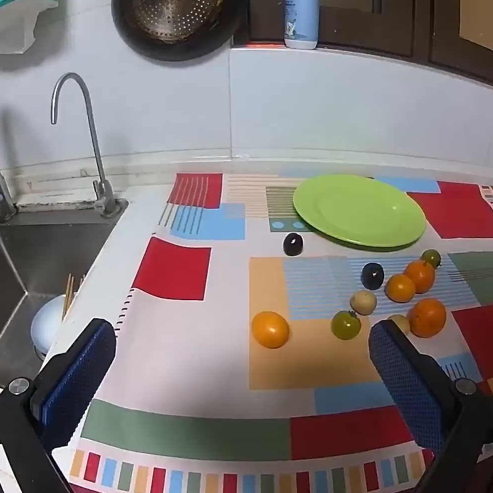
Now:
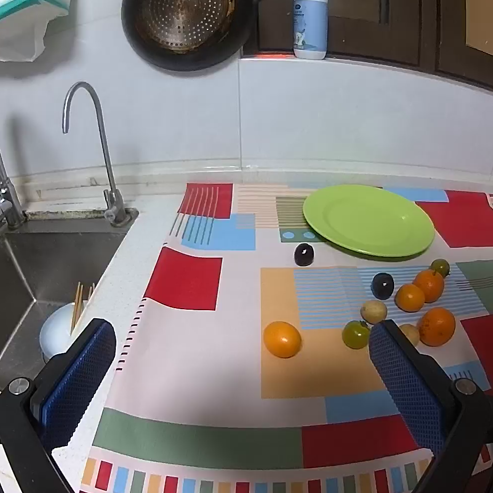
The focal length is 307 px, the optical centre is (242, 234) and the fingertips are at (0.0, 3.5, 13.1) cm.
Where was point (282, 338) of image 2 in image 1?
[270, 328]
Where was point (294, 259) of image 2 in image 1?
[283, 249]
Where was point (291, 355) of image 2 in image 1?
[279, 345]
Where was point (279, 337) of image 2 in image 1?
[267, 328]
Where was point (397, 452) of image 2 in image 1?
[388, 444]
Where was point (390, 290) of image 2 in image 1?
[380, 281]
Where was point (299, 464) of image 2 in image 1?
[287, 456]
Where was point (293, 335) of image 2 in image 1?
[281, 326]
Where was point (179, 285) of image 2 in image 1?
[167, 275]
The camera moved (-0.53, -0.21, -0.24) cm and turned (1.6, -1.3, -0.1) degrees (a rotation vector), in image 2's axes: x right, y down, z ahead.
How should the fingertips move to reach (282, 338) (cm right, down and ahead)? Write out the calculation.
Match in image 1: (270, 328)
Lens distortion: small
With the camera's turn undone = (270, 328) rotated by (-1.6, 1.3, 0.1) degrees = (277, 338)
Shift in x = 277 - 282 = -5 px, too small to triangulate
Depth by eye: about 26.3 cm
Right of the camera: about 3.6 cm
Down from the camera: about 9.4 cm
From the fingertips = (right, down, depth) - fingertips = (3.6, 9.4, 26.3) - (0.0, 3.5, 13.1) = (3.6, 5.9, 13.2) cm
Between the fingers? no
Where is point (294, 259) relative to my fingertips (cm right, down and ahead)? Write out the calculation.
Match in image 1: (283, 249)
Lens distortion: small
With the camera's turn undone = (283, 249) rotated by (-1.6, 1.3, 0.1) degrees = (290, 258)
Shift in x = 290 - 294 = -4 px, too small to triangulate
Depth by eye: about 38.7 cm
Right of the camera: about 6.7 cm
Down from the camera: about 3.2 cm
From the fingertips = (right, down, depth) - fingertips = (6.7, 3.2, 38.7) - (0.0, 3.5, 13.1) = (6.7, -0.3, 25.6) cm
Between the fingers? no
